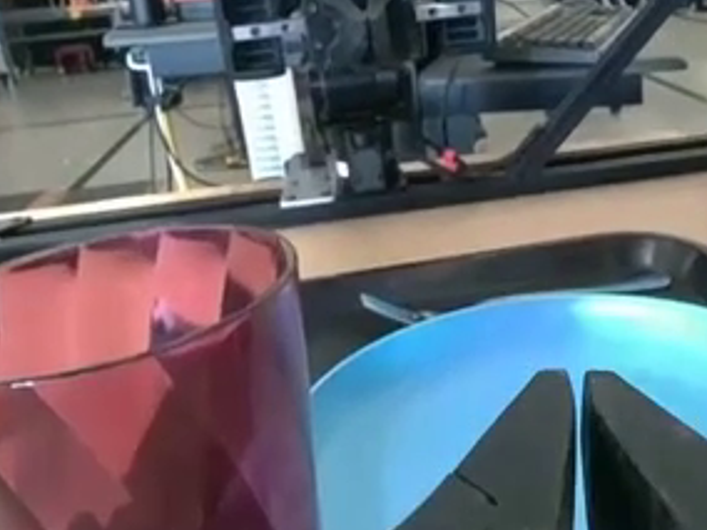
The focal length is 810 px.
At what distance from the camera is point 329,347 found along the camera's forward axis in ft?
1.77

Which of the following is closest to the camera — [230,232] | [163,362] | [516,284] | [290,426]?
[163,362]

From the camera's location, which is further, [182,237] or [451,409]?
[451,409]

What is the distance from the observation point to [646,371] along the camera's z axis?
0.41 m

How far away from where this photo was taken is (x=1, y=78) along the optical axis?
227.08 inches

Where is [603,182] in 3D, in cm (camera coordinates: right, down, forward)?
(27.2, -9.0, 84.8)

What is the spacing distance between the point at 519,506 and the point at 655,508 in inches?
0.47

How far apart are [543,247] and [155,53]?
36.61 inches

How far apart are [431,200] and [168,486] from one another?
673 millimetres

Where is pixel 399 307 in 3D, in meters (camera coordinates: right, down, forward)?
(0.034, 0.030, 0.565)

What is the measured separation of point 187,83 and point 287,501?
50.46 inches

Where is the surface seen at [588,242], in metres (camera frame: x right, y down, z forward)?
(0.185, -0.017, 0.613)

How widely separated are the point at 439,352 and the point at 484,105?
0.91 meters

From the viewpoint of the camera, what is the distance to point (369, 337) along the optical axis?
0.55m

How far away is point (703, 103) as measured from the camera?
0.95 metres

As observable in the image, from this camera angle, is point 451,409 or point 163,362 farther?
point 451,409

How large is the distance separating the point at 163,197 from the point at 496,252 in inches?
16.88

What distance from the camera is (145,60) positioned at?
137.0 cm

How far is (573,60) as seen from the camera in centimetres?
121.9

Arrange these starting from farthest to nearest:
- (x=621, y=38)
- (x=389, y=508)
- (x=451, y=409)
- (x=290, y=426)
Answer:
(x=621, y=38) → (x=451, y=409) → (x=389, y=508) → (x=290, y=426)

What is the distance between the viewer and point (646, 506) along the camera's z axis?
6.8cm

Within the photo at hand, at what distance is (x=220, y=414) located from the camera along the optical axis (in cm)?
18.9

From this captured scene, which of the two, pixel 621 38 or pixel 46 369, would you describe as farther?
pixel 621 38
